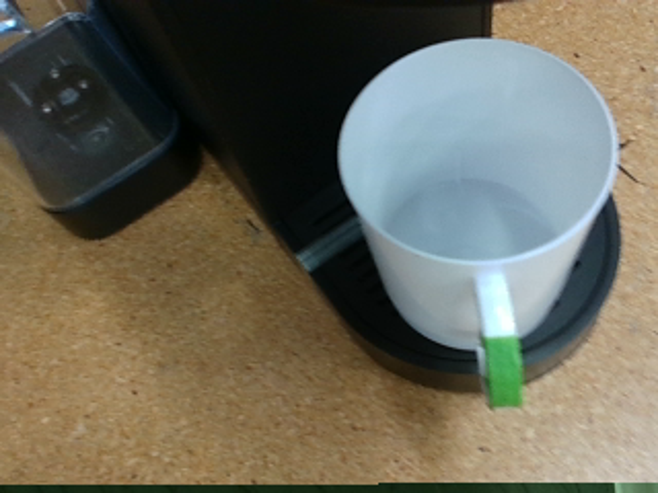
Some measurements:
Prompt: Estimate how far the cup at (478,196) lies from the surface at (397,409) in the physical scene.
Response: Roughly 9.0 cm.

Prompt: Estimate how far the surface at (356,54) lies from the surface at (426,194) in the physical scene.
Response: Roughly 6.0 cm.

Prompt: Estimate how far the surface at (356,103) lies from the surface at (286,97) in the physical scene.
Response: Roughly 4.2 cm.

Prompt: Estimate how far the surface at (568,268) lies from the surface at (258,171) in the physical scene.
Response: Roughly 11.5 cm.

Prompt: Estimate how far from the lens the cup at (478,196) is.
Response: Roughly 24.3 cm.

